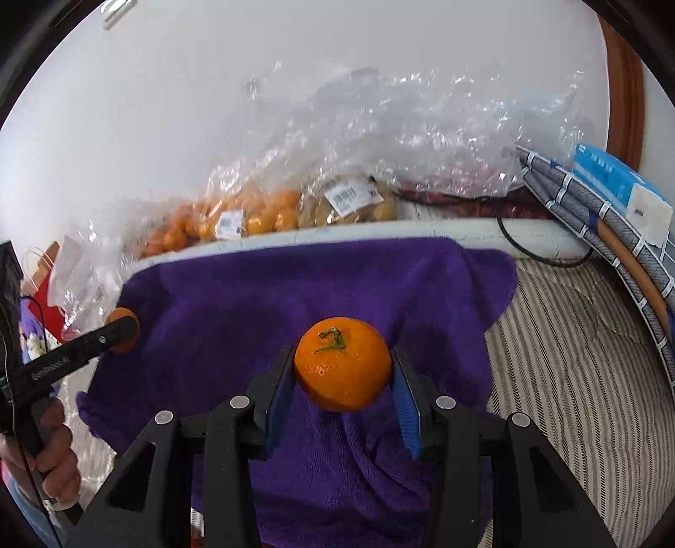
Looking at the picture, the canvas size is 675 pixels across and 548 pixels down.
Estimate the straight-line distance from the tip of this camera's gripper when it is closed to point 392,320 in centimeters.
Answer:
5.8

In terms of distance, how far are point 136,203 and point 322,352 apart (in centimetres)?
37.3

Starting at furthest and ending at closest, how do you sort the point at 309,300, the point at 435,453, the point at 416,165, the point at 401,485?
the point at 416,165, the point at 309,300, the point at 401,485, the point at 435,453

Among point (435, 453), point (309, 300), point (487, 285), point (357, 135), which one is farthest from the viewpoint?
point (357, 135)

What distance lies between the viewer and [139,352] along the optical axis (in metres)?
0.21

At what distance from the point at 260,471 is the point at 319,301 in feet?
0.44

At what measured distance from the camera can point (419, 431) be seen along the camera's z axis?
0.07 metres

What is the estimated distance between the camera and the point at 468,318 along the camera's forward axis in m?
0.14

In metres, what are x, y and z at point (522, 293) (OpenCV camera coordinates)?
(0.149, 0.006, 0.179)

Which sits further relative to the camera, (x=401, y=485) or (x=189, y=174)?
(x=189, y=174)

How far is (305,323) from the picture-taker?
19.6 cm

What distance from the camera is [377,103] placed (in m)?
0.24

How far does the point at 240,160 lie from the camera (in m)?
0.32

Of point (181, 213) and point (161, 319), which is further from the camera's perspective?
point (181, 213)

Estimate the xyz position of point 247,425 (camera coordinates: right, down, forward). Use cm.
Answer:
(-2.9, 4.2, 6.7)

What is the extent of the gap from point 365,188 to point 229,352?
0.681 feet

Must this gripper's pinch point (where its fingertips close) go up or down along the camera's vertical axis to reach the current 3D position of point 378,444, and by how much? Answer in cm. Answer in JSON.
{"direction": "down", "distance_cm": 5.1}

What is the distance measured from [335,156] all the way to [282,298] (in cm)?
17.6

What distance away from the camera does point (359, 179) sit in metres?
0.27

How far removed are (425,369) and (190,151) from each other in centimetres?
43.5

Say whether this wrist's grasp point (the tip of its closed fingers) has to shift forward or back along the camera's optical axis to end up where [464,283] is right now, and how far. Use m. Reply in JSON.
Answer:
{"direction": "forward", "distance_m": 0.025}

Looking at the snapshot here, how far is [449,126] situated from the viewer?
23.5 centimetres

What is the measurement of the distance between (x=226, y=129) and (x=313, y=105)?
0.14 meters

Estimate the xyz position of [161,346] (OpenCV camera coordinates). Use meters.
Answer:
(-0.183, 0.061, 0.212)

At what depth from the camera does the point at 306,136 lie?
288 millimetres

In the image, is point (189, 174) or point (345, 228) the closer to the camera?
point (345, 228)

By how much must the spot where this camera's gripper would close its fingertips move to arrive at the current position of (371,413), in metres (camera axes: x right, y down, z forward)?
(0.015, 0.037, 0.009)
